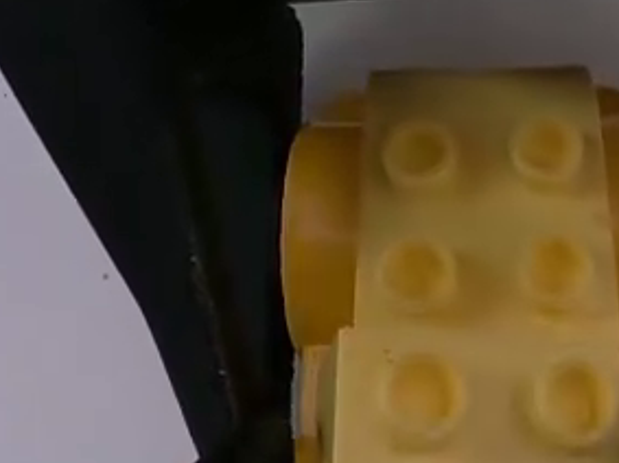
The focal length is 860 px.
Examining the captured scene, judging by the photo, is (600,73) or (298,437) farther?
(600,73)

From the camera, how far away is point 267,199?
11.7 cm

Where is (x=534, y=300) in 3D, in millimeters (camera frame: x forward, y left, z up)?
(85, -23, -7)

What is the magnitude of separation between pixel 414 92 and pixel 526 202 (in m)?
0.018

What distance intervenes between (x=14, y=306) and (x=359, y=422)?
3.51 inches

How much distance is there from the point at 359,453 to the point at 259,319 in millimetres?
31

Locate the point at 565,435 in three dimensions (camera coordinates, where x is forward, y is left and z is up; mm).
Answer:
(82, -24, -20)

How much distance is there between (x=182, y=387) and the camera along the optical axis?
0.110m

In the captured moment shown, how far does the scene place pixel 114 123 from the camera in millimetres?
95

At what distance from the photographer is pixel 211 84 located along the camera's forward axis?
0.336ft

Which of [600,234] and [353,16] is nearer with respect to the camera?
[600,234]

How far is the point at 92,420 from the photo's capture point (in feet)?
0.478

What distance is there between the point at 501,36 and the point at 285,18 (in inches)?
1.92

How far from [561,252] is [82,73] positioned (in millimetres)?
53

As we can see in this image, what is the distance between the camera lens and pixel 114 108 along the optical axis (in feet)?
0.308

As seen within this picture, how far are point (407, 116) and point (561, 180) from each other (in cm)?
1.8

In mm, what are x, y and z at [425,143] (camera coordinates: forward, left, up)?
(92, -13, 10)

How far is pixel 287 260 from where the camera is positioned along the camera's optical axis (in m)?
0.097

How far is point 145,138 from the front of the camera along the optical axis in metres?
0.095

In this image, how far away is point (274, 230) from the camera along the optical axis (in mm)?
117
